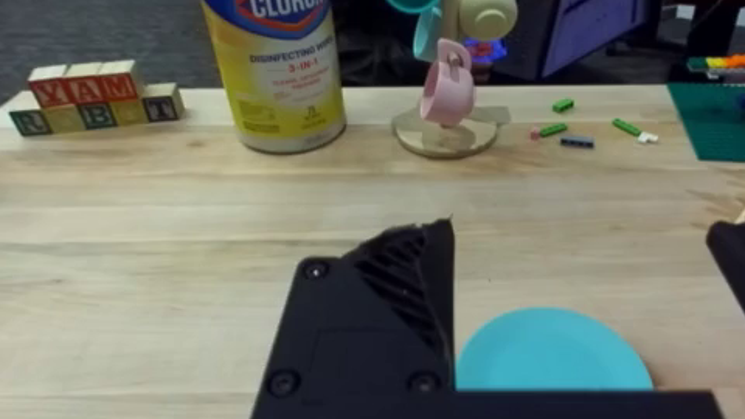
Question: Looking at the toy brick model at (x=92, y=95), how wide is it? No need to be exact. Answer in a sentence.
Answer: Side to side, the width of the toy brick model at (x=92, y=95) is about 0.07 m.

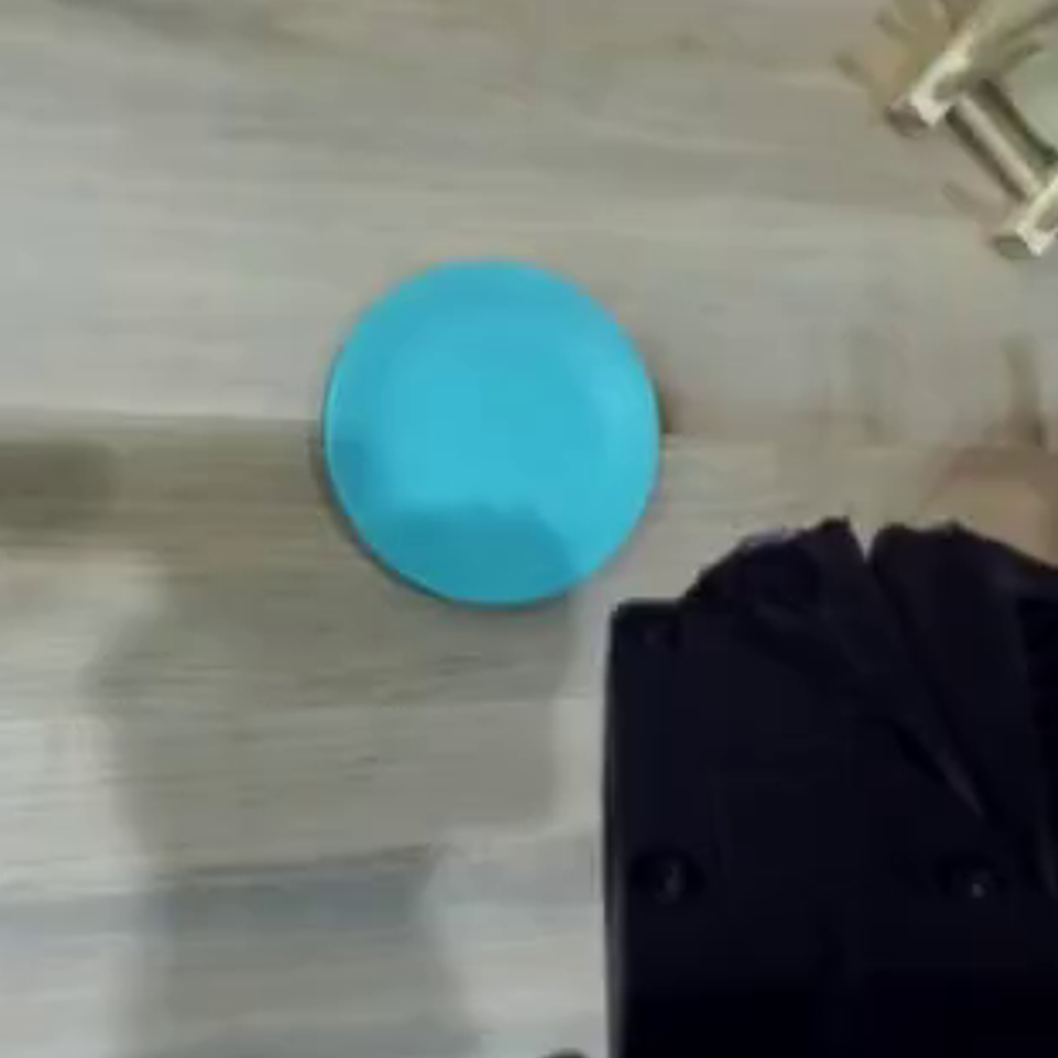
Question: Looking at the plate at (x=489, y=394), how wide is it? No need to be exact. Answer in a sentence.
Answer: Side to side, the width of the plate at (x=489, y=394) is about 0.11 m.

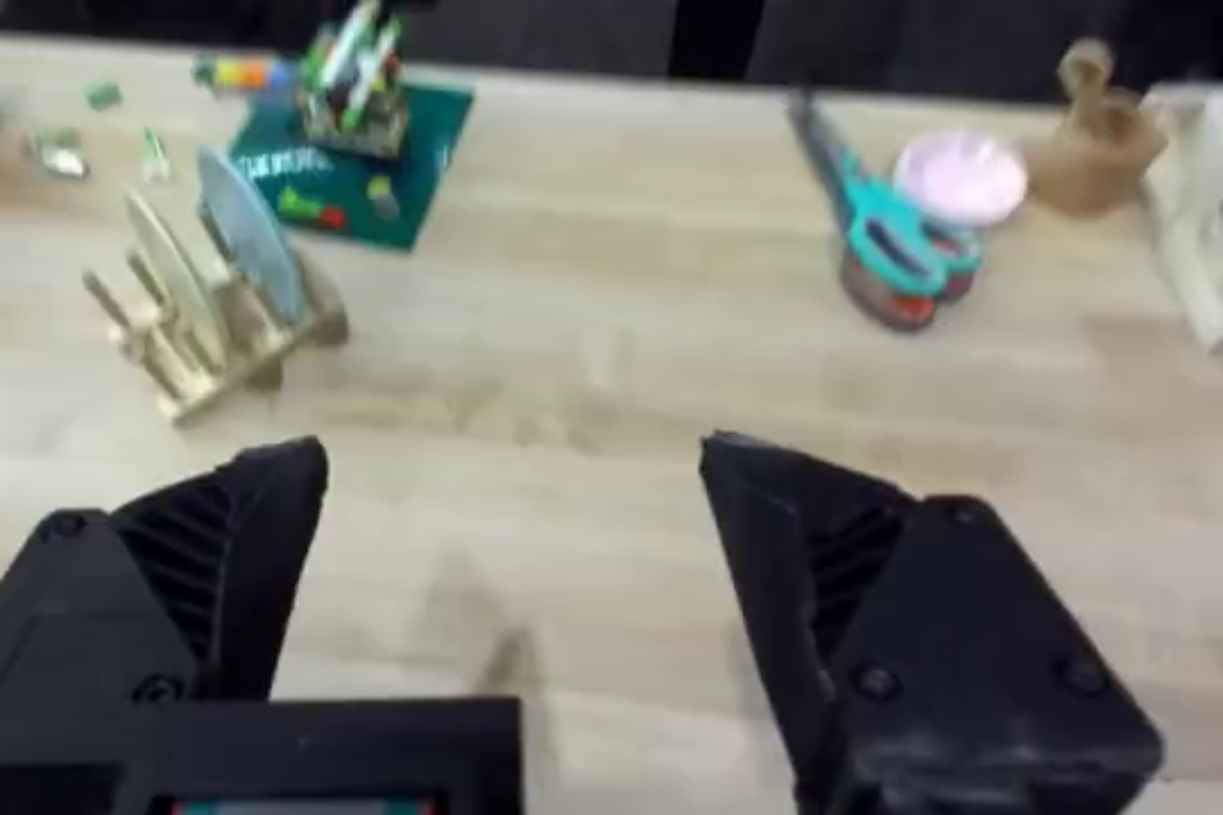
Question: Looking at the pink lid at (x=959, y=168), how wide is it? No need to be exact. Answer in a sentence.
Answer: Side to side, the width of the pink lid at (x=959, y=168) is about 0.08 m.

